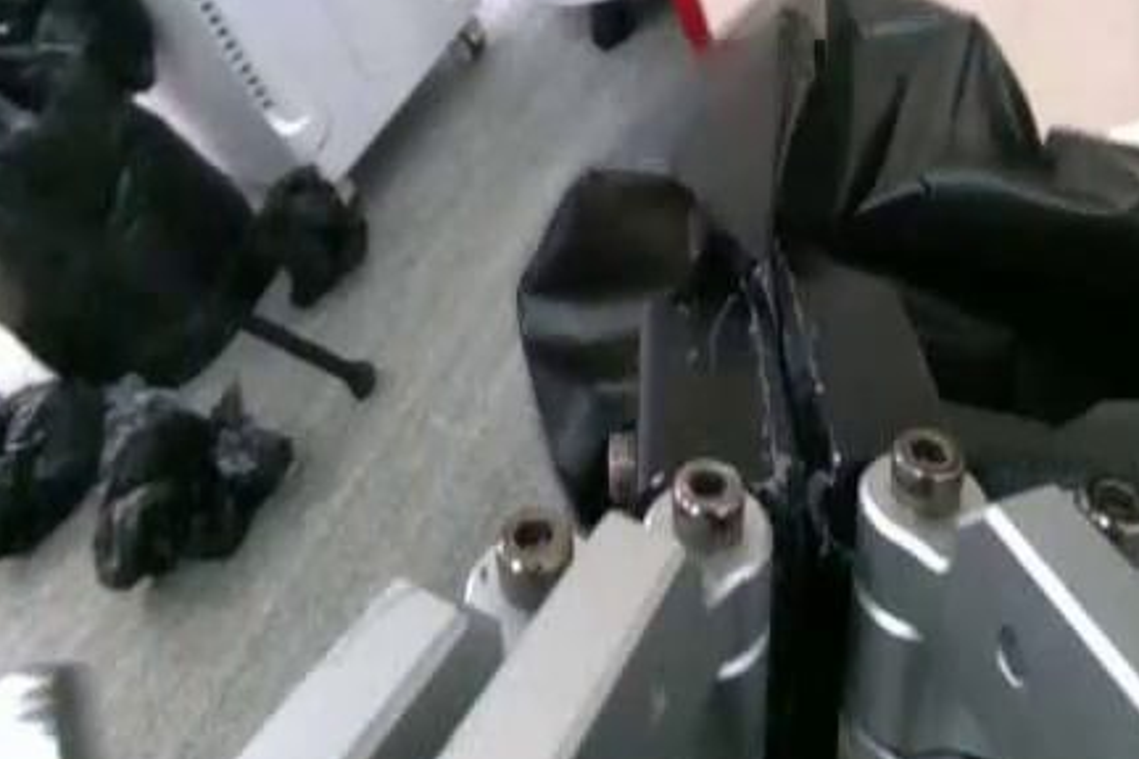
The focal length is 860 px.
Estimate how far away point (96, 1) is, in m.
1.049
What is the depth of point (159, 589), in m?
0.862
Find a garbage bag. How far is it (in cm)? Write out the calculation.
Position in the image: (309, 230)
Edges: (273, 263), (341, 201)
Size in pixels = sqrt((341 - 273)**2 + (263 - 201)**2) = 92 px
Real size ~ 11.1 cm
Distance = focal length * real size / size in pixels = 860 * 11.1 / 92 = 103.8 cm
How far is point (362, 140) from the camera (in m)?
1.143
